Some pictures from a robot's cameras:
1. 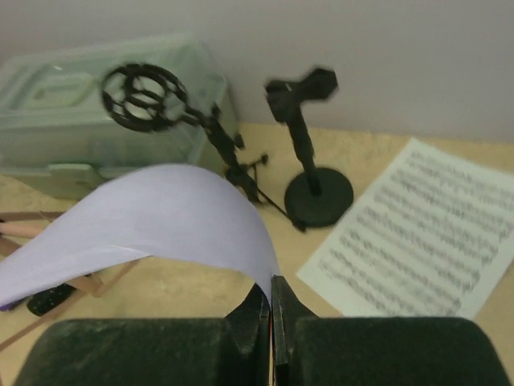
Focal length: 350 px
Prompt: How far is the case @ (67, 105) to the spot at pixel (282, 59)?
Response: The 3D distance between the case @ (67, 105) and the spot at pixel (282, 59) comes to 13in.

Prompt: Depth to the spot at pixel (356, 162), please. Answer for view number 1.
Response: The depth at the spot at pixel (356, 162) is 22in.

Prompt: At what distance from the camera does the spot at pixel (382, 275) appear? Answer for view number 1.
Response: The range from the camera to the spot at pixel (382, 275) is 18in.

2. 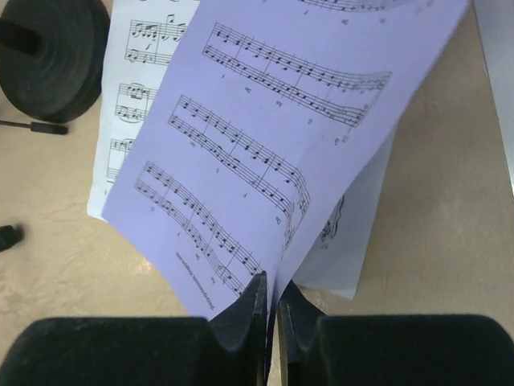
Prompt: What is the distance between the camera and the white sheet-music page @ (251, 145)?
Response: In this image, the depth of the white sheet-music page @ (251, 145) is roughly 9in.

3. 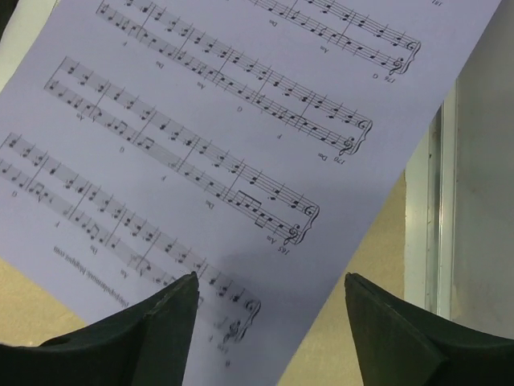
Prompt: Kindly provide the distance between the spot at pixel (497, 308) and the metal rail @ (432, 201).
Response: In the real scene, the spot at pixel (497, 308) and the metal rail @ (432, 201) are separated by 3in, point to point.

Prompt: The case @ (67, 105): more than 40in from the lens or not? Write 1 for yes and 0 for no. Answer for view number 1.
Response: 0

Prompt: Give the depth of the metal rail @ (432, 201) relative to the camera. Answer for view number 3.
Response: The camera's distance to the metal rail @ (432, 201) comes out to 9in.

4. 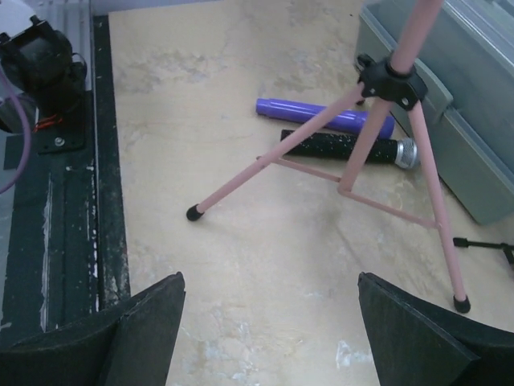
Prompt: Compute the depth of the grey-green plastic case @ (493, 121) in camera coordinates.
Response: The distance between the lens and the grey-green plastic case @ (493, 121) is 17in.

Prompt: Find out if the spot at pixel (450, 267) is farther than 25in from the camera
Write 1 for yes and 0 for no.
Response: 0

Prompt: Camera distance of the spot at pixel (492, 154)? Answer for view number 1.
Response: Judging by eye, the spot at pixel (492, 154) is 20in from the camera.

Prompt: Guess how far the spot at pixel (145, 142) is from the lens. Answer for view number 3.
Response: The z-distance from the camera to the spot at pixel (145, 142) is 8in.

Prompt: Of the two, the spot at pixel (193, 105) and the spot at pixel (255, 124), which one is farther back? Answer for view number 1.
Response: Of the spot at pixel (193, 105) and the spot at pixel (255, 124), the one with the larger depth is the spot at pixel (255, 124).

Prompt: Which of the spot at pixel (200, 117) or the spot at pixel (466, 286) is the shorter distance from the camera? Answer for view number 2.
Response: Checking the spot at pixel (200, 117) against the spot at pixel (466, 286), the one with less depth is the spot at pixel (466, 286).

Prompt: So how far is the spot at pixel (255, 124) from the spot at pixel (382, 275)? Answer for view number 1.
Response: The Euclidean distance from the spot at pixel (255, 124) to the spot at pixel (382, 275) measures 15in.

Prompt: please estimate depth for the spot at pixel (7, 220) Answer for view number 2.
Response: The estimated depth of the spot at pixel (7, 220) from the camera is 12in.

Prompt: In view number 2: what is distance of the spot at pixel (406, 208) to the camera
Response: The range from the camera to the spot at pixel (406, 208) is 7in.

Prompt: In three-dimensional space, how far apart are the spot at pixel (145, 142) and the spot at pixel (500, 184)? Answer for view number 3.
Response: The spot at pixel (145, 142) and the spot at pixel (500, 184) are 9in apart.

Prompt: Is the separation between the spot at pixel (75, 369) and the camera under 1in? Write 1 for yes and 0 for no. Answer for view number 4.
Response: 0

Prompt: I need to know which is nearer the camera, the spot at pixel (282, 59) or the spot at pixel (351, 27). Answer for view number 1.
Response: Of the spot at pixel (351, 27) and the spot at pixel (282, 59), the one nearer the lens is the spot at pixel (351, 27).

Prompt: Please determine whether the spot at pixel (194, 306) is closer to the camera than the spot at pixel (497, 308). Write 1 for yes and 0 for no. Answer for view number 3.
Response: 1

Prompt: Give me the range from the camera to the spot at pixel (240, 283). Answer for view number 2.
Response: The spot at pixel (240, 283) appears at a camera distance of 9in.

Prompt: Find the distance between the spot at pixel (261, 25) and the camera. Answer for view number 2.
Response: Looking through the camera, the spot at pixel (261, 25) is about 9in away.

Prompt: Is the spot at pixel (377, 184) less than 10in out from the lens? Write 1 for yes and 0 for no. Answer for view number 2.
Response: 1

